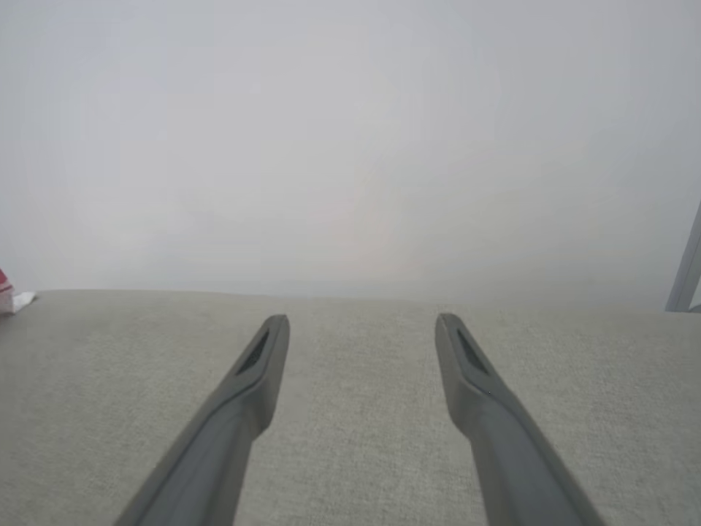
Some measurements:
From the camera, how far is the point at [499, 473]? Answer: About 2.6 inches.
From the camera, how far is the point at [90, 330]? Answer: About 14.4 inches.
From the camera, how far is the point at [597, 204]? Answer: About 17.6 inches.
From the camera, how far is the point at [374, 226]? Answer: About 19.6 inches.
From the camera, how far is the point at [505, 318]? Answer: About 12.1 inches.
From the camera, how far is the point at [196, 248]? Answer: About 21.2 inches.
